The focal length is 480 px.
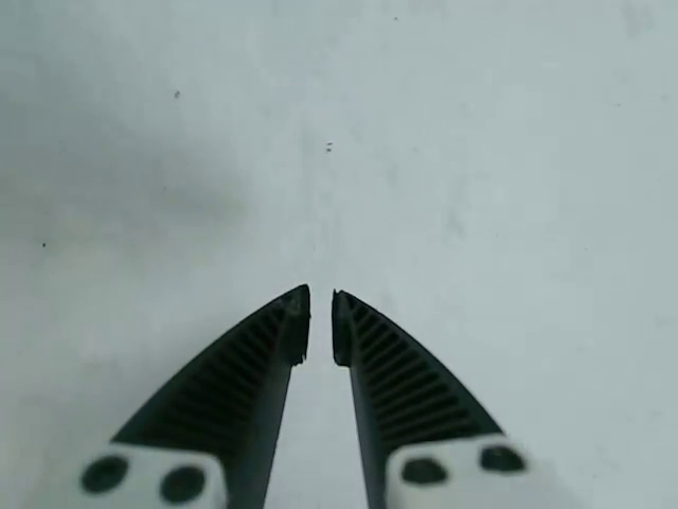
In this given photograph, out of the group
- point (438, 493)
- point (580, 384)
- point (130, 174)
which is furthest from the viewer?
point (580, 384)

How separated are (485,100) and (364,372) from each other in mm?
106

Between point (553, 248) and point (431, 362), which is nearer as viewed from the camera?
point (431, 362)

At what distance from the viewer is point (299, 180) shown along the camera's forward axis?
15.9 centimetres

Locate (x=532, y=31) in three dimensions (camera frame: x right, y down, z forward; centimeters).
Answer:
(6.0, -7.4, 15.8)

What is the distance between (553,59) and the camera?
16.2cm

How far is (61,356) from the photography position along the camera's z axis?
0.162 metres

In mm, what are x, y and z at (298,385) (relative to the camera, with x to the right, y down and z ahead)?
(-19, 49, 180)

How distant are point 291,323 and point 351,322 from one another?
0.049 ft

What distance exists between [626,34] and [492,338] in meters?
0.118

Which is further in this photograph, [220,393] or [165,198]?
[165,198]

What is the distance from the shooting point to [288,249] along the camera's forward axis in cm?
16.5

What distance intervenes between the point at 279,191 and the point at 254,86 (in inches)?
1.31

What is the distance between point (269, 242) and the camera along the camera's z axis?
16.3 cm

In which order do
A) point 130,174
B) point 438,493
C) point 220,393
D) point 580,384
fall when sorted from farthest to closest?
1. point 580,384
2. point 130,174
3. point 220,393
4. point 438,493

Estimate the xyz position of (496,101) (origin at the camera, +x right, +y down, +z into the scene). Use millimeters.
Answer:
(50, -52, 163)

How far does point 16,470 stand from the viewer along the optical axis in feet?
0.559

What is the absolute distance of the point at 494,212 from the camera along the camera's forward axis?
0.569 feet

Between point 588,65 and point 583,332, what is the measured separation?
0.332ft

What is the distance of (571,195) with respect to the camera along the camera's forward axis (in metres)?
0.176

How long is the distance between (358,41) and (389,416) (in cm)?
11.4

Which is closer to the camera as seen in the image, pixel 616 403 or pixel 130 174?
pixel 130 174

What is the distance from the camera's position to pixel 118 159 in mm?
148
